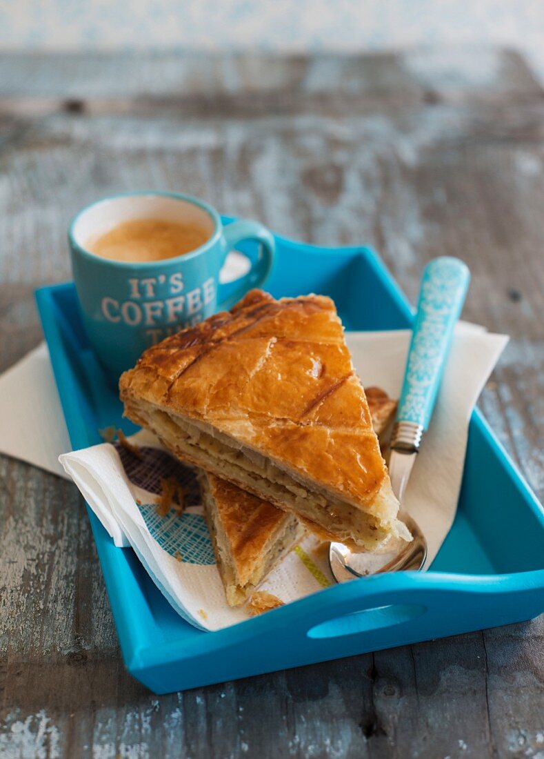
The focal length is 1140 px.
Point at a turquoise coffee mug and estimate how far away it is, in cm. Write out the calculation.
Pixel: (156, 285)
Opposite edges: (82, 309), (263, 225)
Size in pixels = sqrt((263 - 82)**2 + (309 - 225)**2) = 200 px
Real size ~ 8.0 cm
Distance = focal length * real size / size in pixels = 1140 * 8.0 / 200 = 45.6 cm
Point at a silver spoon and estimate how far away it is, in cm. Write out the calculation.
Pixel: (415, 411)
Opposite edges: (374, 573), (451, 259)
Size in pixels = sqrt((451 - 374)**2 + (573 - 259)**2) = 323 px
Real size ~ 12.8 cm
Distance = focal length * real size / size in pixels = 1140 * 12.8 / 323 = 45.2 cm
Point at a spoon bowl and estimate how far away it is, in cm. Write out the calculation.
Pixel: (379, 560)
Opposite edges: (331, 569), (426, 544)
Size in pixels = sqrt((426 - 331)**2 + (569 - 544)**2) = 98 px
Real size ~ 3.6 cm
Distance = focal length * real size / size in pixels = 1140 * 3.6 / 98 = 41.9 cm
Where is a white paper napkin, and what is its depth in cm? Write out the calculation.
Pixel: (303, 567)
Opposite edges: (115, 543), (507, 339)
Size in pixels = sqrt((507 - 115)**2 + (543 - 339)**2) = 442 px
Real size ~ 16.2 cm
Distance = focal length * real size / size in pixels = 1140 * 16.2 / 442 = 41.8 cm
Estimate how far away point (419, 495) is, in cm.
43.6
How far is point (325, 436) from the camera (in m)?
0.40
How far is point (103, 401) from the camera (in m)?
0.48
